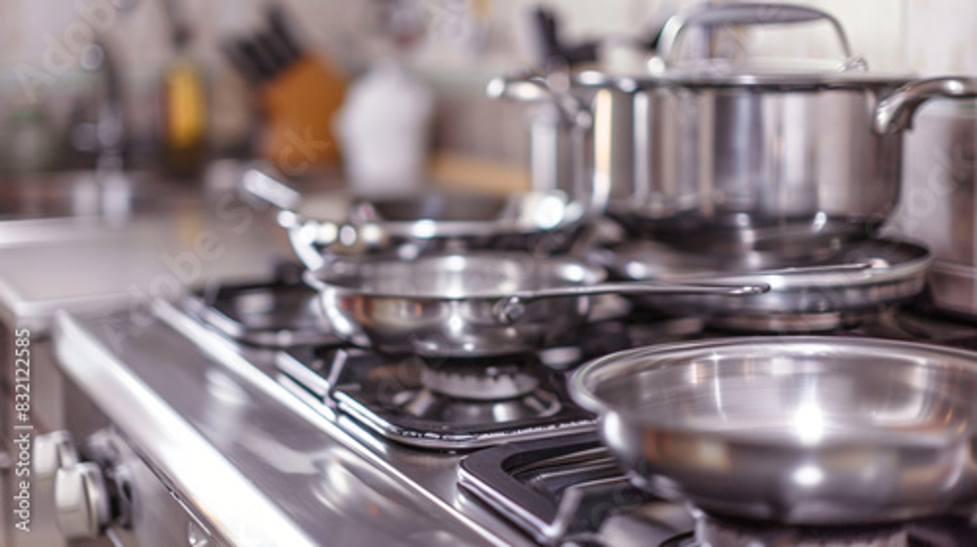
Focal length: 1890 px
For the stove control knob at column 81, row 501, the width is 0.05 metres.
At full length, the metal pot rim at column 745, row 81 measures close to 0.23 metres.
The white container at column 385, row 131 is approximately 0.12 metres in width.
